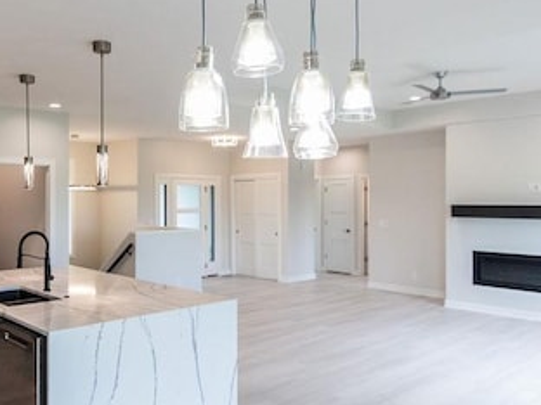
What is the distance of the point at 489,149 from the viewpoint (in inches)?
294

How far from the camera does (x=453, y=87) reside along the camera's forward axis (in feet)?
20.6

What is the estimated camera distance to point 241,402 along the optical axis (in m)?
3.95

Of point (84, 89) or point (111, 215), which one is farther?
point (111, 215)

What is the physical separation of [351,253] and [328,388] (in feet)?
22.7

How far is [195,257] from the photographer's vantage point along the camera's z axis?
6.19 m

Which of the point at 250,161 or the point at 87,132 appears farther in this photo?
the point at 250,161

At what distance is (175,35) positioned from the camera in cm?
359

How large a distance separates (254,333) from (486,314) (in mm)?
3163

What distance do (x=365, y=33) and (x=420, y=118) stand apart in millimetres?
4165

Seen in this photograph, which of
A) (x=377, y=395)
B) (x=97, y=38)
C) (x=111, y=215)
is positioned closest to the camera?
(x=97, y=38)

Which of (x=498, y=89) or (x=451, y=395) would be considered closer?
(x=451, y=395)

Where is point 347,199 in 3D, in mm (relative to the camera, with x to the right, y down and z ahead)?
(1456, -57, 11293)

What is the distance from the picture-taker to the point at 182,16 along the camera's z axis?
3.23 metres

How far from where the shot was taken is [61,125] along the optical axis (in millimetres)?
6372

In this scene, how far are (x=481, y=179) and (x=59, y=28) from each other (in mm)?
5848

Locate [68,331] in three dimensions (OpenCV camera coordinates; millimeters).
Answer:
(-1023, 658, 2617)

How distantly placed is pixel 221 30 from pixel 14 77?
2.17 m

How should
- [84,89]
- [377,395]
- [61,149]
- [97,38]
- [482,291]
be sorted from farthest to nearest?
[482,291], [61,149], [84,89], [377,395], [97,38]

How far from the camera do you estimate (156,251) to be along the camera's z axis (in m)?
5.72

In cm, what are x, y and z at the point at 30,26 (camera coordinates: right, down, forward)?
(-154, -113, 324)

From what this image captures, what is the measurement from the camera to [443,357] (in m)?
5.43

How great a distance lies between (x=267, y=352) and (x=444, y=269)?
12.9 ft
